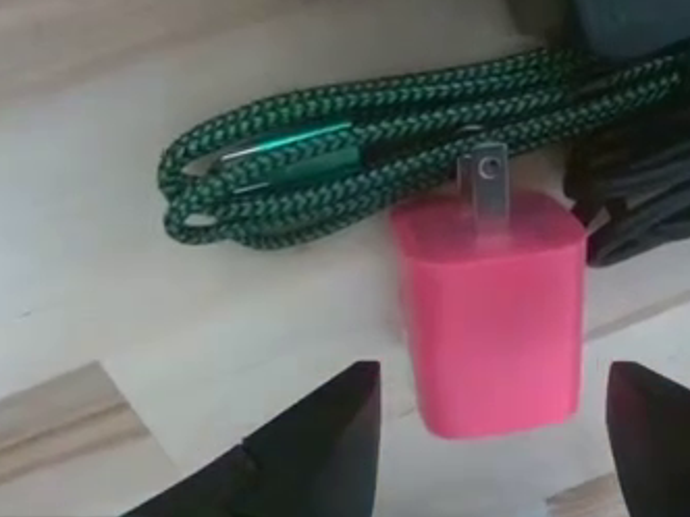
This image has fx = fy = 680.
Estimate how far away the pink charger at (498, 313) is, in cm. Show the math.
Physical span ≈ 5.4 cm
Edges: (479, 146), (513, 431)
Span in pixels = √((513 − 479)² + (431 − 146)²) = 287 px
Distance = focal length × physical span ÷ span in pixels = 680 × 5.4 ÷ 287 = 12.8 cm
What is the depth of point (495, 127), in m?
0.123
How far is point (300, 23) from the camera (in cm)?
12.4
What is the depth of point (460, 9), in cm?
12.7
